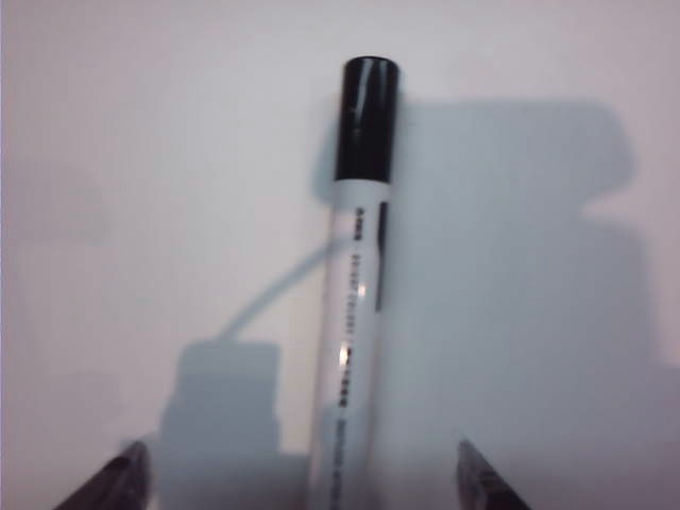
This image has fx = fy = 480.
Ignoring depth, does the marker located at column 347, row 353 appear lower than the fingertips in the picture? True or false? False.
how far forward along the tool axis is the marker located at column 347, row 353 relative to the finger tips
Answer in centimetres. Roughly 2.7 centimetres.
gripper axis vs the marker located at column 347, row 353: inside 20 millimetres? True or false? True.
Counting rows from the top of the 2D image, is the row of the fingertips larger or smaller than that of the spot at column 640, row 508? Smaller.
